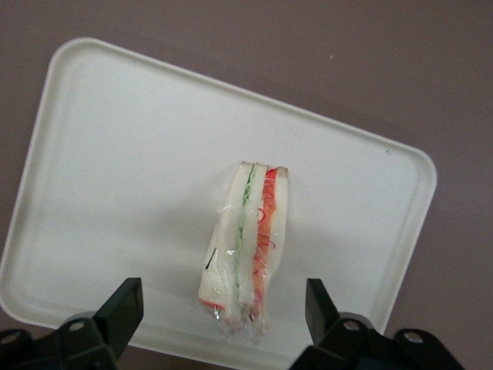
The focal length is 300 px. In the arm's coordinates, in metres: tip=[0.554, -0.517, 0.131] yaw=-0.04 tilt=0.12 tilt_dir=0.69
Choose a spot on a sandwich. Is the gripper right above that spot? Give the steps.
Sandwich: pixel (250, 240)
Where the gripper would land: (224, 244)
Error right in the image ≈ 0.021 m
Error up in the image ≈ 0.004 m
Image right, in the arm's axes = (cos(yaw), sin(yaw)) = (cos(-0.04), sin(-0.04)) = (0.999, -0.040)
Image up, in the arm's axes = (-sin(yaw), cos(yaw)) = (0.040, 0.999)
Move = error right × image right + error up × image up = 0.021 × (0.999, -0.040) + 0.004 × (0.040, 0.999) = (0.021, 0.003) m
Goal = tip + move = (0.554, -0.517) + (0.021, 0.003) = (0.575, -0.514) m
Length of the move = √(0.021² + 0.003²) = 0.021 m
Lined up (within 0.02 m)? 0.021 ≥ 0.02, so no
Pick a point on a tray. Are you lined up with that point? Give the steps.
Tray: pixel (115, 154)
Where the gripper would land: (224, 244)
Error right in the image ≈ -0.098 m
Error up in the image ≈ 0.076 m
Image right, in the arm's axes = (cos(yaw), sin(yaw)) = (cos(-0.04), sin(-0.04)) = (0.999, -0.040)
Image up, in the arm's axes = (-sin(yaw), cos(yaw)) = (0.040, 0.999)
Move = error right × image right + error up × image up = -0.098 × (0.999, -0.040) + 0.076 × (0.040, 0.999) = (-0.095, 0.080) m
Goal = tip + move = (0.554, -0.517) + (-0.095, 0.080) = (0.459, -0.437) m
Length of the move = √((-0.095)² + 0.080²) = 0.124 m
Lined up (within 0.02 m)? 0.124 ≥ 0.02, so no
